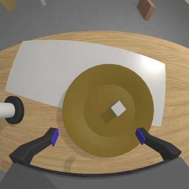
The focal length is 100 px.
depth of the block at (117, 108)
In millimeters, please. Around 217 millimeters.
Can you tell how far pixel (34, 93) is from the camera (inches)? Maybe 9.7 inches.
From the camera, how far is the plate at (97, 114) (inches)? I'd estimate 9.4 inches.
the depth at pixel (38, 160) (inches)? It's roughly 8.7 inches from the lens.
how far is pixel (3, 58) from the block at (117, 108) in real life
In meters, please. Approximately 0.464 meters.
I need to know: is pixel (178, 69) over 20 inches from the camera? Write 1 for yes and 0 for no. 0
